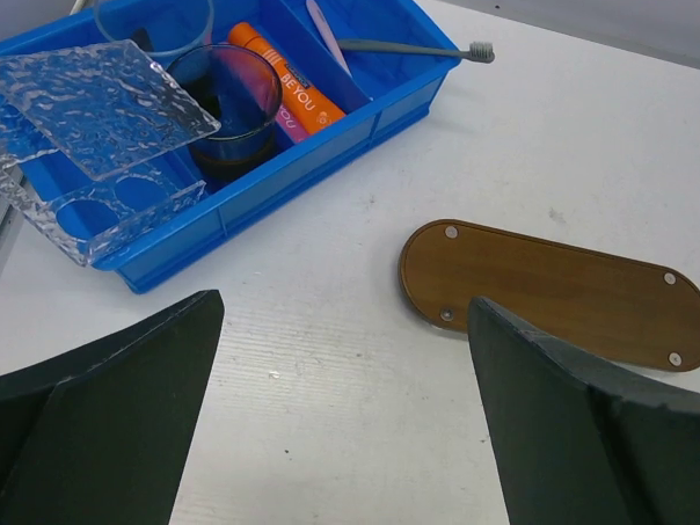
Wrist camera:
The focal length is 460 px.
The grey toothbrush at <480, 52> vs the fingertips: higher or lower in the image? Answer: Higher.
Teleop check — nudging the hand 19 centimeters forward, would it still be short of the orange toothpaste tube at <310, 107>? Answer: Yes.
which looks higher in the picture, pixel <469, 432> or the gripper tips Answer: The gripper tips.
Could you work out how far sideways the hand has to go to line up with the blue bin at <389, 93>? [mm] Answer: 27 millimeters to the right.
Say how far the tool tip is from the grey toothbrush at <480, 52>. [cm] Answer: 31.5 centimeters.
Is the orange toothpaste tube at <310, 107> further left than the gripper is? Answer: Yes.
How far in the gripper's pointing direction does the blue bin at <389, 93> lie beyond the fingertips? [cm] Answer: 25.8 centimeters.
